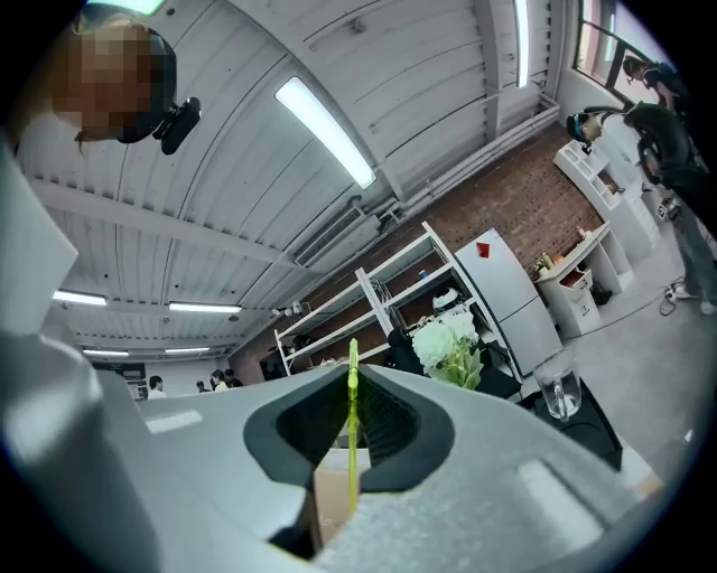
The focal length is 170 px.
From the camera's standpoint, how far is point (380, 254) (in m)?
2.727

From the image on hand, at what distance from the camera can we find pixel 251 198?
158.4 centimetres

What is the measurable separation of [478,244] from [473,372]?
5.726 ft

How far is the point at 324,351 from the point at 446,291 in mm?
2339

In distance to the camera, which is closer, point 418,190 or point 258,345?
point 418,190

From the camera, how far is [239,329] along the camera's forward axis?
4.188 meters

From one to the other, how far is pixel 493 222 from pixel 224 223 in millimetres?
3500

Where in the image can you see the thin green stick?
[352, 438]

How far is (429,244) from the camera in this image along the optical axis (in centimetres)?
202.7

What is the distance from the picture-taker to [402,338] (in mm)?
1302

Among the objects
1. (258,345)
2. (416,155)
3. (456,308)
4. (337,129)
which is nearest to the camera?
(337,129)

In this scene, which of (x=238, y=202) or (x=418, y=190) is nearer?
(x=238, y=202)

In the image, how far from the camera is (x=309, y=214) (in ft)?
7.121

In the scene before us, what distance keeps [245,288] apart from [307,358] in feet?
5.868

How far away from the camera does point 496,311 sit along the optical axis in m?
1.339

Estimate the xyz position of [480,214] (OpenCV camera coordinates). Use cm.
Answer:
(181.0, -97.6, 200.9)

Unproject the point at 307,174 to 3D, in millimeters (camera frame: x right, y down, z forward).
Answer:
(-514, -1192, 1644)

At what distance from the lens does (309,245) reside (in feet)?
7.971
